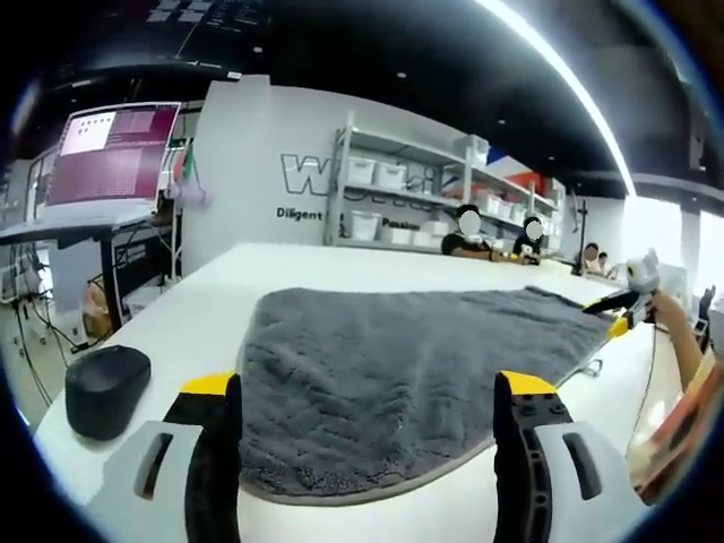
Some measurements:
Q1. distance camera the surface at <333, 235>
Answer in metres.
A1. 2.255 metres, roughly.

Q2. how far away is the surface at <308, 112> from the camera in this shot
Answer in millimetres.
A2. It's about 2420 millimetres away.

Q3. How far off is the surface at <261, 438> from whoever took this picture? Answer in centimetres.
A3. About 10.0 centimetres from the camera.

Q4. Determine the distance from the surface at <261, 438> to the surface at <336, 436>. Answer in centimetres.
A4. I get 4.3 centimetres.

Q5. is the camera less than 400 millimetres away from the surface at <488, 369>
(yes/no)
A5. Yes.

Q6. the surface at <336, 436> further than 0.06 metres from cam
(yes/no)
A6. Yes.

